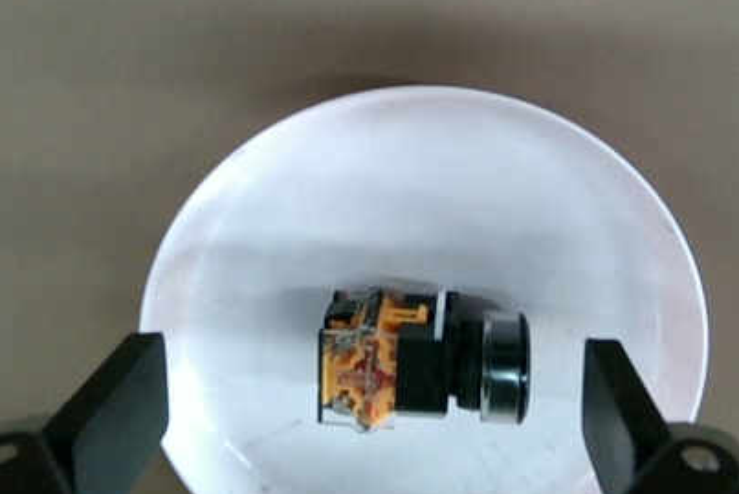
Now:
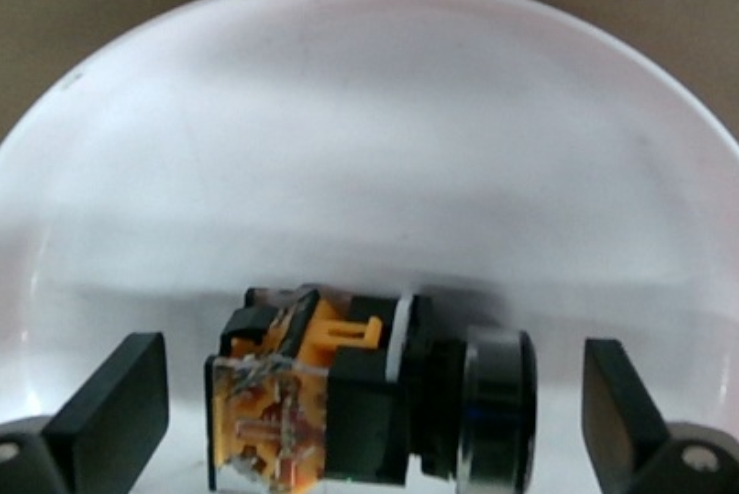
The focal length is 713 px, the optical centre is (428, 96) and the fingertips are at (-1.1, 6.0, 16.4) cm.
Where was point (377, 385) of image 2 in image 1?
[429, 343]
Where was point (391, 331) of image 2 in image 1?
[435, 312]
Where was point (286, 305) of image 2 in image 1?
[362, 300]
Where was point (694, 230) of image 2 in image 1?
[627, 241]
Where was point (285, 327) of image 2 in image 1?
[364, 313]
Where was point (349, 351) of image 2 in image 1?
[408, 325]
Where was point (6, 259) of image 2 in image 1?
[181, 271]
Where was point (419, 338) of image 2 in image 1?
[453, 315]
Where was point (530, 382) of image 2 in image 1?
[526, 344]
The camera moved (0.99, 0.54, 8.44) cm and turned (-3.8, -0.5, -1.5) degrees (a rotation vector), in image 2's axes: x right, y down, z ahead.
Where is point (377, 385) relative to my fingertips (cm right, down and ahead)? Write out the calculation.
In image 1: (429, 343)
Lens distortion: small
With the camera's turn undone = (429, 343) rotated by (3.8, 0.5, 1.5) degrees = (429, 291)
Shift in y = 291 − 385 = -94 px
Pixels from centre = 291 − 96 = 195 px
Depth = (focal length × move down − pixels from centre × move ahead) / shift = (713 × 0.54 − 195 × 8.44) / (-94) = (385.02 − 1645.8) / (-94) = -1260.78 / (-94) = 13.4 cm
Right of the camera = (x − centre x) × depth / focal length = (377 − 428) × 13.4 / 713 = -1.0 cm
Down from the camera = (y − centre y) × depth / focal length = (385 − 96) × 13.4 / 713 = 5.4 cm
Offset = (right, down, depth) − fingertips = (-1.0, 5.4, 13.4) − (-1.1, 6.0, 16.4) = (0.1, -0.6, -3.0) cm
If I closed now, would that point be between the fingertips? maybe
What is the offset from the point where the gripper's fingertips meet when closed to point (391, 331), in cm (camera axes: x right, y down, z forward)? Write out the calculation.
In image 1: (435, 312)
Lens distortion: small
With the camera's turn undone = (435, 312) rotated by (3.8, 0.5, 1.5) degrees = (436, 262)
Shift in y = 262 − 331 = -69 px
Pixels from centre = 262 − 96 = 166 px
Depth = (focal length × move down − pixels from centre × move ahead) / shift = (713 × 0.54 − 166 × 8.44) / (-69) = (385.02 − 1401.04) / (-69) = -1016.02 / (-69) = 14.7 cm
Right of the camera = (x − centre x) × depth / focal length = (391 − 428) × 14.7 / 713 = -0.8 cm
Down from the camera = (y − centre y) × depth / focal length = (331 − 96) × 14.7 / 713 = 4.8 cm
Offset = (right, down, depth) − fingertips = (-0.8, 4.8, 14.7) − (-1.1, 6.0, 16.4) = (0.3, -1.2, -1.7) cm
If I closed now, would that point be between the fingertips? maybe
